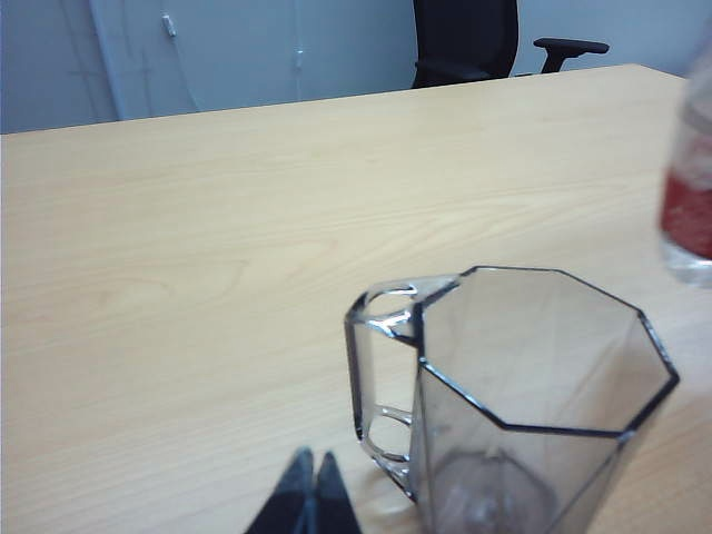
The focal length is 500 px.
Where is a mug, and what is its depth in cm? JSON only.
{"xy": [545, 375], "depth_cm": 21.4}
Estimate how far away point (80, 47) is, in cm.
155.3
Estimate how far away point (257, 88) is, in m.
1.809
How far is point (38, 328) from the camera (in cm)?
31.8
